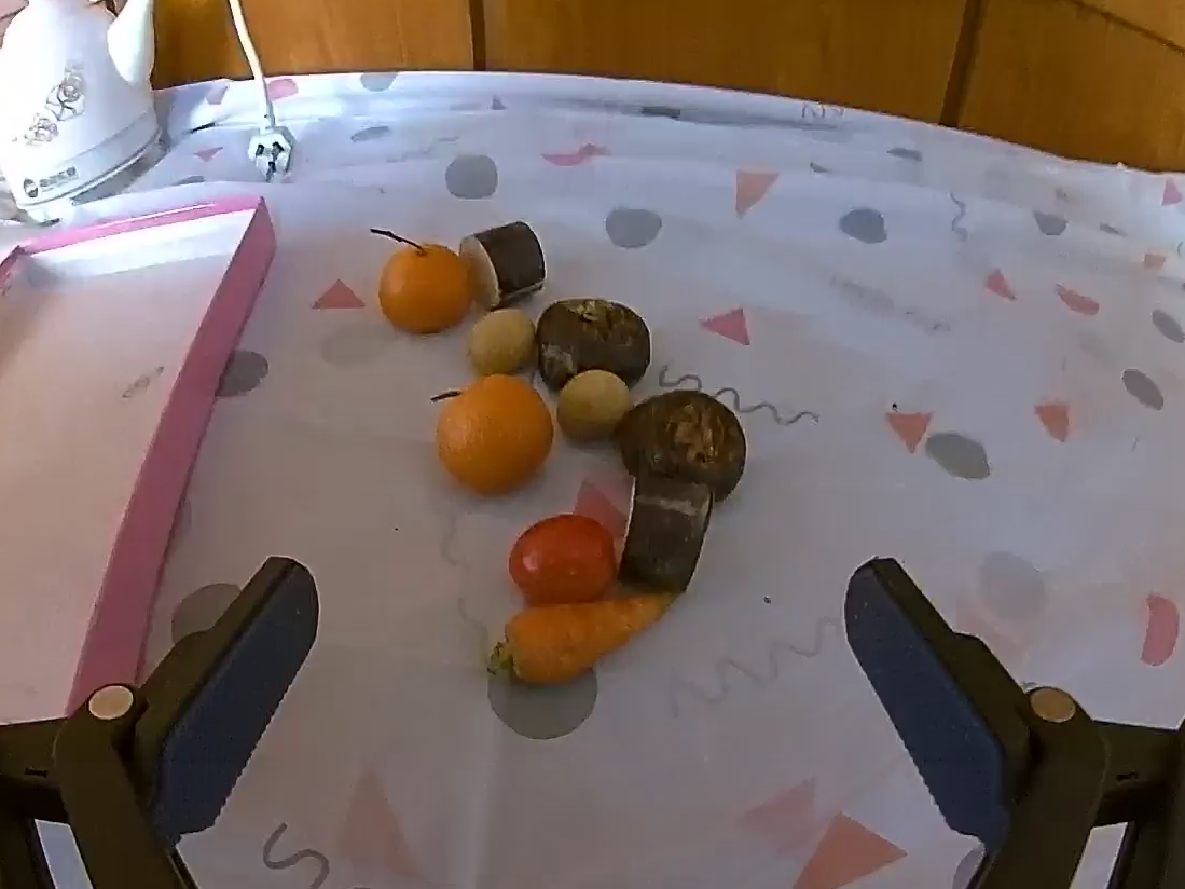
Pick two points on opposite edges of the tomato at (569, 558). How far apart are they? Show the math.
Physical size ≈ 3.0 cm
Edge pixels: (509, 563), (614, 555)
Apparent size = sqrt((614 - 509)^2 + (563 - 555)^2) = 105 px
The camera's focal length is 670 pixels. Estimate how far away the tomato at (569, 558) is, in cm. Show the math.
Depth = focal length * physical size / apparent size = 670 * 3.0 / 105 = 19.1 cm
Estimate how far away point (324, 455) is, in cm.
22.9
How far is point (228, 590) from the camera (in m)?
0.18
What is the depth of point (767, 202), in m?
0.36
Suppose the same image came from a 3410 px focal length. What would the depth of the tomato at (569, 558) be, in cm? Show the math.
Depth = focal length * physical size / apparent size = 3410 * 3.0 / 105 = 97.4 cm
